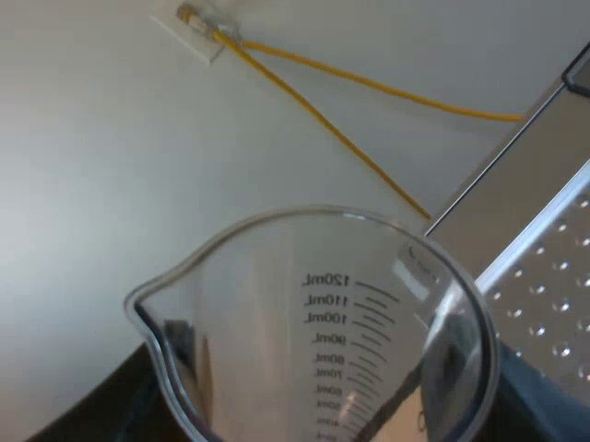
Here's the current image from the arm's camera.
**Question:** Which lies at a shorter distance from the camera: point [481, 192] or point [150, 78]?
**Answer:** point [481, 192]

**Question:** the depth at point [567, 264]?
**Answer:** 30.2 cm

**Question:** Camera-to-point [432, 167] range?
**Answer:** 108.8 cm

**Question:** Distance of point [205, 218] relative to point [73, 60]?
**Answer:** 32.5 cm

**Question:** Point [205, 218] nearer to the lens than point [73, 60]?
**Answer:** no

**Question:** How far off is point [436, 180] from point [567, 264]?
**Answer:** 81.5 cm

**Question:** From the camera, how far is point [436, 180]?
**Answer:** 109.9 cm

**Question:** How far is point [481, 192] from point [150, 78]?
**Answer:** 65.7 cm

